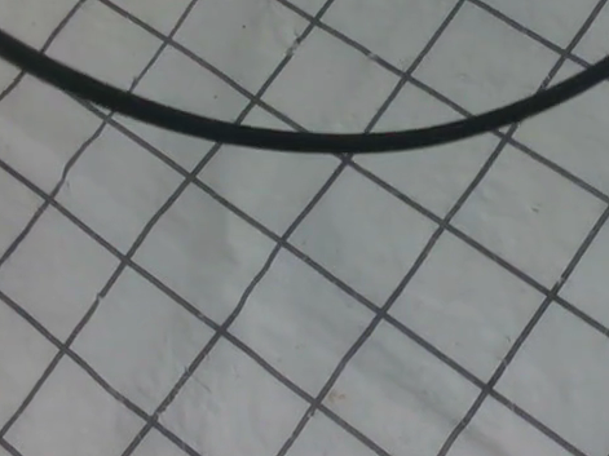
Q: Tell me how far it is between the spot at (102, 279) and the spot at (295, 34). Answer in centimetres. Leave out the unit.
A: 12.3
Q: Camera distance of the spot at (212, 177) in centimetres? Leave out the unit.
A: 46.8
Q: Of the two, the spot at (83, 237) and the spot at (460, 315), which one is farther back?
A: spot at (83, 237)
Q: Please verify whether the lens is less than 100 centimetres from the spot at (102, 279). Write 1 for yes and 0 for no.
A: 1
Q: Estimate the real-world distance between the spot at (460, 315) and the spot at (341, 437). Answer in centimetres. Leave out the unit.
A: 6.0
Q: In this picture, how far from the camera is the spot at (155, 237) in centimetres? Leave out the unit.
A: 46.9
